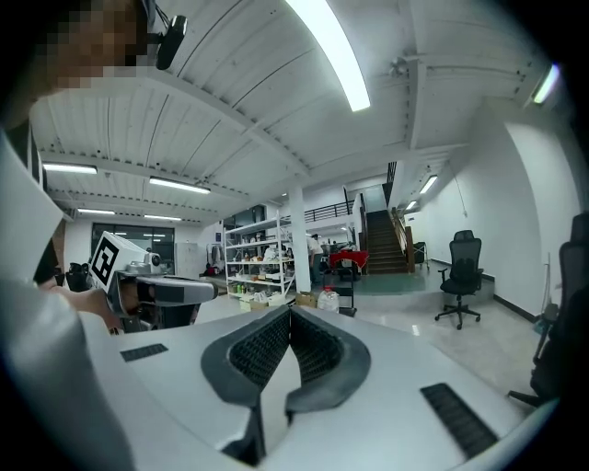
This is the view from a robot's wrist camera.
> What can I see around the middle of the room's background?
There are white shelves full of items, a white pillar, something bright red, and a staircase with railings.
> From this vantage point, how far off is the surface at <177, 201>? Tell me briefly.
Seen from the camera, the surface at <177, 201> lies at a depth of 3.42 m.
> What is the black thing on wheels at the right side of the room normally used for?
It is an office chair, normally used for sitting at a desk.
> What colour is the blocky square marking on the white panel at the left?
Black
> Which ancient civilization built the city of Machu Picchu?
Machu Picchu was built by the Inca in the fifteenth century.
